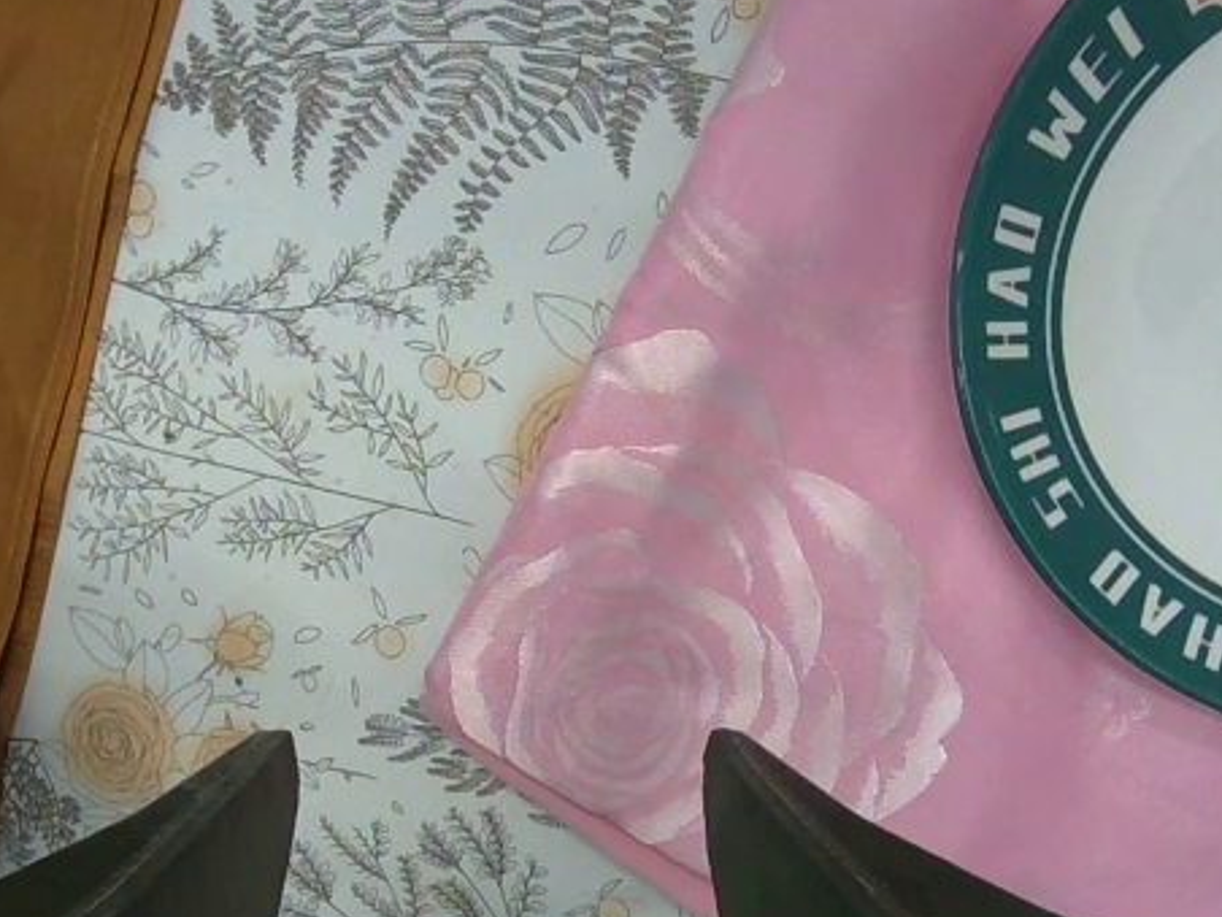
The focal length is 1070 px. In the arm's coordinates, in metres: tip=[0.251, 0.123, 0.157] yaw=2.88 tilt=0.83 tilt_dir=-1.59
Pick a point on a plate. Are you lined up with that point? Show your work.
Plate: pixel (1163, 323)
Where the gripper would land if it went straight down: (627, 655)
Gap right in the image ≈ 0.121 m
Gap up in the image ≈ 0.080 m
Image right, in the arm's axes = (cos(yaw), sin(yaw)) = (cos(2.88), sin(2.88)) = (-0.966, 0.259)
Image up, in the arm's axes = (-sin(yaw), cos(yaw)) = (-0.259, -0.966)
Move = gap right * image right + gap up * image up = 0.121 * (-0.966, 0.259) + 0.080 * (-0.259, -0.966) = (-0.138, -0.046) m
New position = tip + move = (0.251, 0.123) + (-0.138, -0.046) = (0.113, 0.077) m
Distance to move = sqrt((-0.138)^2 + (-0.046)^2) = 0.145 m
Lined up (within 0.02 m)? 0.145 >= 0.02, so no
